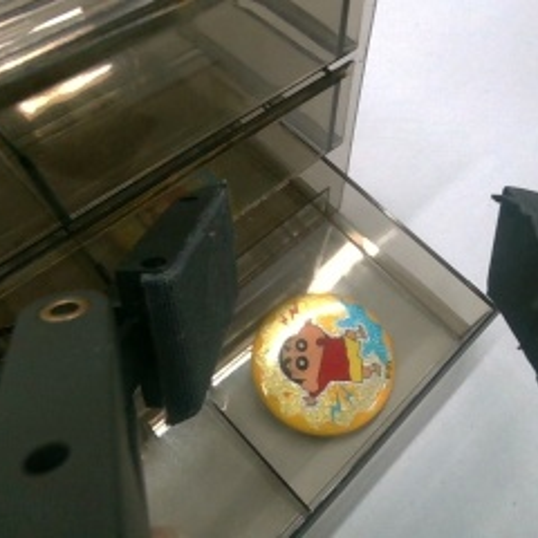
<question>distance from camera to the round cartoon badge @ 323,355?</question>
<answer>14.4 centimetres</answer>
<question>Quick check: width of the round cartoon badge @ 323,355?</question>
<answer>4.1 centimetres</answer>
